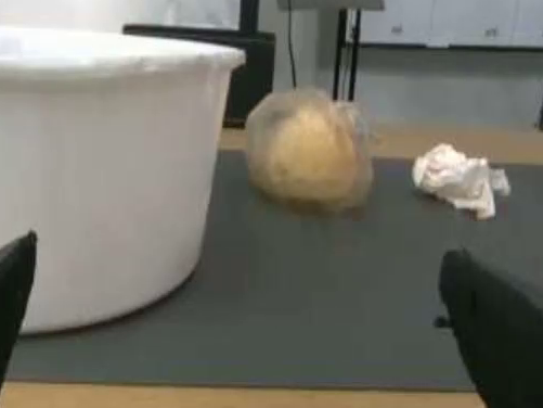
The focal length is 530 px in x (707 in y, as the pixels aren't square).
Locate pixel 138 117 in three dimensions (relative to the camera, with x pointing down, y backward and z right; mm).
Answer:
(-27, -215, -55)

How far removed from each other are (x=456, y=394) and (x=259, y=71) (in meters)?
0.541

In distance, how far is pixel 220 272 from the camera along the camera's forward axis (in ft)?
0.992

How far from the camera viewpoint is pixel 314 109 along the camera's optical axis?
0.432m

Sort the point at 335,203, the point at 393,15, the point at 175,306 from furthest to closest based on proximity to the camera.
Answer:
the point at 393,15 > the point at 335,203 > the point at 175,306

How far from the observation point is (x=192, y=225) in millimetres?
272

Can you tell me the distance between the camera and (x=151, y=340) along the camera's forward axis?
231mm

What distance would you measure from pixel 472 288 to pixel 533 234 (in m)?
0.351

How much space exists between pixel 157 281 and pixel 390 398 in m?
0.114

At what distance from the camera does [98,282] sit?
0.731 ft

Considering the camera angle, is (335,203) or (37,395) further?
(335,203)

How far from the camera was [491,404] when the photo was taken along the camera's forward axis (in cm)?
11.6

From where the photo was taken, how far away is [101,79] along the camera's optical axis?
7.82 inches

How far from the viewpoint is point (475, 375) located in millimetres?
122

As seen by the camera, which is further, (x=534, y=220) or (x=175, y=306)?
(x=534, y=220)

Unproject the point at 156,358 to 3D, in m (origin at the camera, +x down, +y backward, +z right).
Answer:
(0.049, -0.217, -0.049)

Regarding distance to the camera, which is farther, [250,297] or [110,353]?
[250,297]

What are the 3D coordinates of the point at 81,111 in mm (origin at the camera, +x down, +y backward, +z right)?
(-27, -198, -73)

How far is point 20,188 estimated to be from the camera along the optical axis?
0.191 metres

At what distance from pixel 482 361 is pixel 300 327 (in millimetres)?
145

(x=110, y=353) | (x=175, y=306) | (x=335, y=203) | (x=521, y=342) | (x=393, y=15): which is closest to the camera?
(x=521, y=342)

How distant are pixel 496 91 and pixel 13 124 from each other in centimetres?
345.5

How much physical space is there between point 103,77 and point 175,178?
0.056 m
